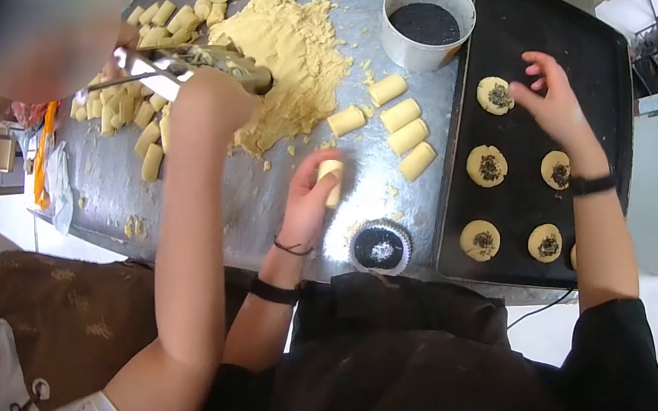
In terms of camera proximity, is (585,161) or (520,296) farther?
(520,296)

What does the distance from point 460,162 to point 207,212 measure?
0.389 meters

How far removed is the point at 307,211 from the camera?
1.313ft

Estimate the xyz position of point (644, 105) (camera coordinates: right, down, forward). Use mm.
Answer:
(1586, -572, 894)

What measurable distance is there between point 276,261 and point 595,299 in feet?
1.336

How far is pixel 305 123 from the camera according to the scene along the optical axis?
520 mm

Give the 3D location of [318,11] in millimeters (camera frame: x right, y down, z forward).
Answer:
(-43, -371, 511)

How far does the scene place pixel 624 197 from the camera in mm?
399

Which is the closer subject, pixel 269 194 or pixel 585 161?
pixel 585 161

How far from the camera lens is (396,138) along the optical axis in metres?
0.498

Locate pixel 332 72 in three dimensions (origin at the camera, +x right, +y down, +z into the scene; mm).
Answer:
(-3, -235, 513)

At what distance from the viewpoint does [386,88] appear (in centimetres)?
48.2

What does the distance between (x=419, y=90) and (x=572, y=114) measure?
0.296 metres

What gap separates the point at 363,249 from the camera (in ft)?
1.745

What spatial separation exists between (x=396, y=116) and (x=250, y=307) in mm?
367

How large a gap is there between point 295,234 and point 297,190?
0.060 metres

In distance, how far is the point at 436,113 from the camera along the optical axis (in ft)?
1.664

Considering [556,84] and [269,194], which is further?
[269,194]

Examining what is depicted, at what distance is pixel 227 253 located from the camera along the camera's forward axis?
0.573 meters

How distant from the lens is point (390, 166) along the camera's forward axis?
1.713ft

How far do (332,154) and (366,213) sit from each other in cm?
15.0
